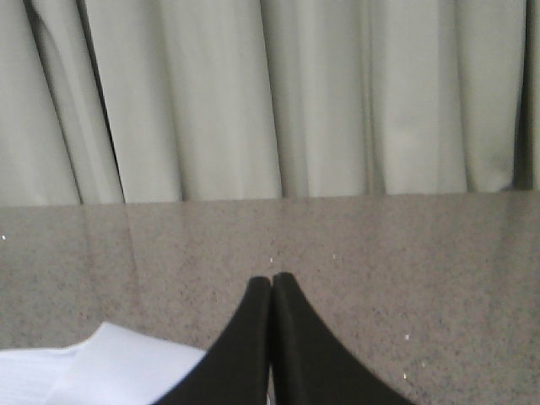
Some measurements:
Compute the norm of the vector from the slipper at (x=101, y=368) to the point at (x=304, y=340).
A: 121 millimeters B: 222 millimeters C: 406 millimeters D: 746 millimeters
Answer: B
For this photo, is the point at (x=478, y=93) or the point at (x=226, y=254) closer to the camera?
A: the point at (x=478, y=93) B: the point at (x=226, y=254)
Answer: B
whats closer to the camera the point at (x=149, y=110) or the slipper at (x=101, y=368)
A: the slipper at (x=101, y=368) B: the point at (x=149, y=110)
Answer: A
